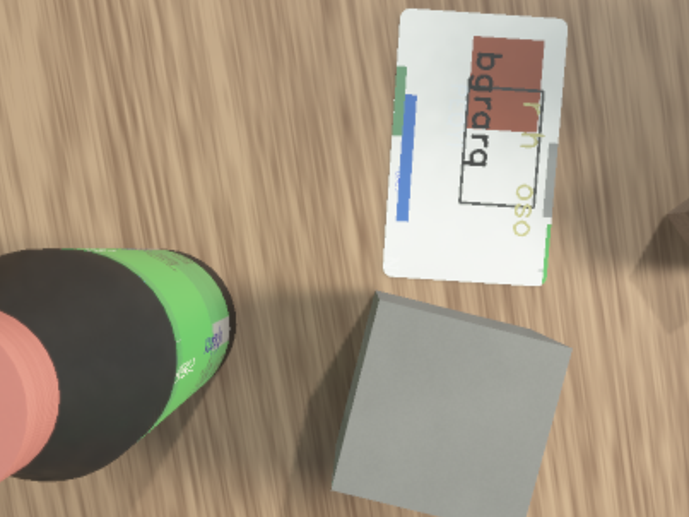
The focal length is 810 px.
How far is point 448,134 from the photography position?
0.27 m

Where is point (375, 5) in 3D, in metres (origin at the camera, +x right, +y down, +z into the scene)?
(0.010, -0.081, 0.268)

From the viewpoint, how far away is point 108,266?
0.558 feet

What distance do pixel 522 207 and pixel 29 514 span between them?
0.19 m

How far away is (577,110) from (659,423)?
0.11 metres

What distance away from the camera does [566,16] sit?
0.27 metres

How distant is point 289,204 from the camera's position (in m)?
0.27

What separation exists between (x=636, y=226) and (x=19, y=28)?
8.29 inches

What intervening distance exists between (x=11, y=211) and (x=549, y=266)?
0.18 m

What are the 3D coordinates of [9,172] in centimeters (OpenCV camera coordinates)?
(-11.0, -2.8, 27.1)

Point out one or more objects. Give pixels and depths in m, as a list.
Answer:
- bottle [11, 380]: 0.121 m
- card [474, 146]: 0.267 m
- cube [448, 413]: 0.216 m

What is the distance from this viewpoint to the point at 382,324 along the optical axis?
0.22m

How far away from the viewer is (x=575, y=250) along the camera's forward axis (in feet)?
0.88

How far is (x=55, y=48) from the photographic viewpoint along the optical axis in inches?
10.64

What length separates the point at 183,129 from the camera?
270 millimetres
